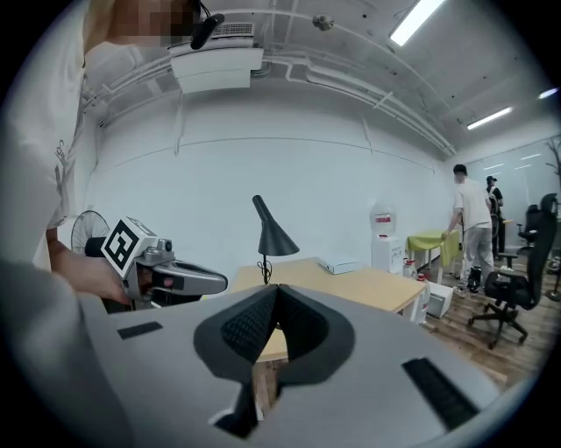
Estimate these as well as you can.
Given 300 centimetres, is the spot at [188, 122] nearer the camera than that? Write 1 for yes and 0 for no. 1
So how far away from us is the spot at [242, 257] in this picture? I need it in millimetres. It's 1271 millimetres away.
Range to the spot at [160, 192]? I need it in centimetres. Approximately 114.5 centimetres.
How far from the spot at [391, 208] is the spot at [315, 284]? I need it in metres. About 1.355 metres.
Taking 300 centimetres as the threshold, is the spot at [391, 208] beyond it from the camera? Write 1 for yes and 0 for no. 0
